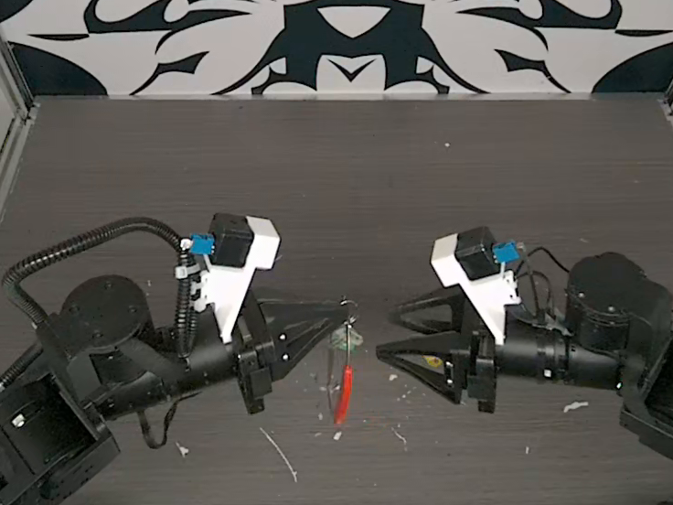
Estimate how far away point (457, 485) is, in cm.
82.8
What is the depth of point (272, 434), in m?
0.86
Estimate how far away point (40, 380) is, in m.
0.51
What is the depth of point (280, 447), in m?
0.85
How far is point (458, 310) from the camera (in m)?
0.61
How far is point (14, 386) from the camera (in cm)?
51.0
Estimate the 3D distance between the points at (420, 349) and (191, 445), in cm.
42.1
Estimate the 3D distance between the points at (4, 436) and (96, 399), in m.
0.07
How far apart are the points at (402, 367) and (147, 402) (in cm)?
21.3
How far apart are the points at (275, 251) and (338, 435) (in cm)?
44.2
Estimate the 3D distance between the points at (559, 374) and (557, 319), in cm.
4.6
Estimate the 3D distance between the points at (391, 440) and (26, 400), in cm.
50.2
